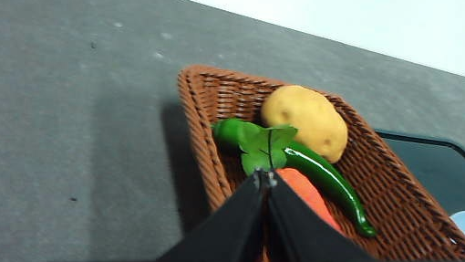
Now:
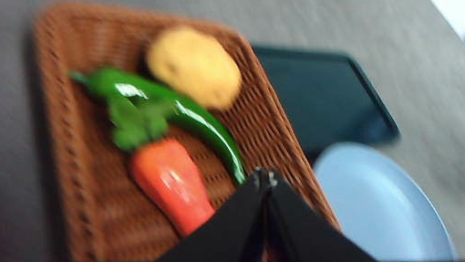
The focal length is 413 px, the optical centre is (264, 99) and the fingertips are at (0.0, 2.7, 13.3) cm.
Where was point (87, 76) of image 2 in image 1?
[214, 121]
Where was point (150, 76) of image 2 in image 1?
[266, 126]
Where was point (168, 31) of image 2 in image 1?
[278, 88]
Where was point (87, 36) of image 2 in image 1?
[212, 92]
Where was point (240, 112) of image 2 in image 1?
[352, 161]
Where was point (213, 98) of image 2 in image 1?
[324, 145]
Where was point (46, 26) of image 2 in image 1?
[185, 76]
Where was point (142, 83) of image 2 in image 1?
[260, 126]
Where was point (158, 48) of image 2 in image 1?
[271, 99]
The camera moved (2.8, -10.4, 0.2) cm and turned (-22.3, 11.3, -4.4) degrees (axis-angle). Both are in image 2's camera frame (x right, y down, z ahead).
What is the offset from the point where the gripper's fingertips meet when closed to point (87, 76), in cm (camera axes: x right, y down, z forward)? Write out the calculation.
Match in image 1: (214, 121)
Lens distortion: small
Corrected for the turn = (214, 121) rotated by (22.3, -11.3, 4.4) degrees = (126, -57)
Disparity in y = -57 - 76 = -133 px
Pixels from centre = -57 - 99 = -156 px
Depth = (focal length · move down - pixels from centre · move ahead) / disparity = (413 · (-10.4) - (-156) · 0.2) / (-133) = (-4295.2 - (-31.2)) / (-133) = -4264 / (-133) = 32.1 cm
Right of the camera = (x - centre x) · depth / focal length = (87 - 264) · 32.1 / 413 = -13.8 cm
Down from the camera = (y - centre y) · depth / focal length = (76 - 99) · 32.1 / 413 = -1.8 cm
Offset = (right, down, depth) - fingertips = (-13.8, -1.8, 32.1) - (0.0, 2.7, 13.3) = (-13.8, -4.5, 18.8) cm
If I closed now, would that point be between the fingertips? no
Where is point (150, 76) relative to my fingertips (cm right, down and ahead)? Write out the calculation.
Match in image 1: (266, 126)
Lens distortion: small
Corrected for the turn = (266, 126) rotated by (22.3, -11.3, 4.4) degrees = (185, -44)
Disparity in y = -44 - 76 = -120 px
Pixels from centre = -44 - 99 = -143 px
Depth = (focal length · move down - pixels from centre · move ahead) / disparity = (413 · (-10.4) - (-143) · 0.2) / (-120) = (-4295.2 - (-28.6)) / (-120) = -4266.6 / (-120) = 35.6 cm
Right of the camera = (x - centre x) · depth / focal length = (150 - 264) · 35.6 / 413 = -9.8 cm
Down from the camera = (y - centre y) · depth / focal length = (76 - 99) · 35.6 / 413 = -2.0 cm
Offset = (right, down, depth) - fingertips = (-9.8, -2.0, 35.6) - (0.0, 2.7, 13.3) = (-9.8, -4.7, 22.3) cm
If I closed now, would that point be between the fingertips? no
